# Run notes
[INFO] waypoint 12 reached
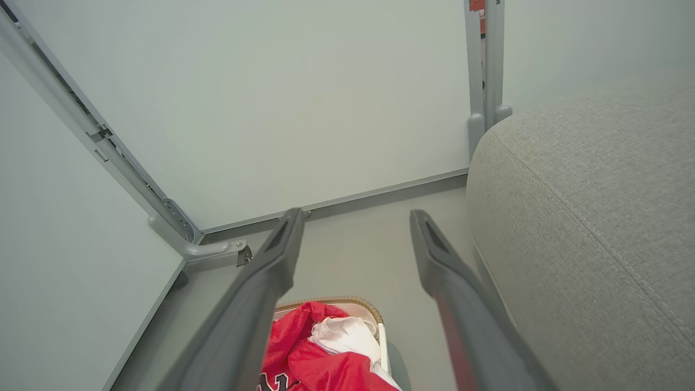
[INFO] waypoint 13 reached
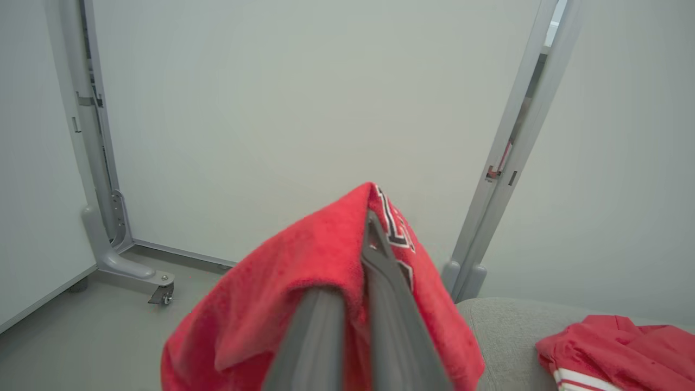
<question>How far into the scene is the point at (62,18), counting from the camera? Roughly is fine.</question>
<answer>About 50 cm</answer>
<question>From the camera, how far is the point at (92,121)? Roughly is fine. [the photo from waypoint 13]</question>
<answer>About 63 cm</answer>
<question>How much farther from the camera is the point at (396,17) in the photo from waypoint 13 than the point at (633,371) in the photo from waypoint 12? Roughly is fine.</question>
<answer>33 cm</answer>
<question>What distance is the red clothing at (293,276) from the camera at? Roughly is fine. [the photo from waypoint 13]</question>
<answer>About 7 cm</answer>
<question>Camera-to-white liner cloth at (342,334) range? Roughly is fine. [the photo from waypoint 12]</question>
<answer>About 44 cm</answer>
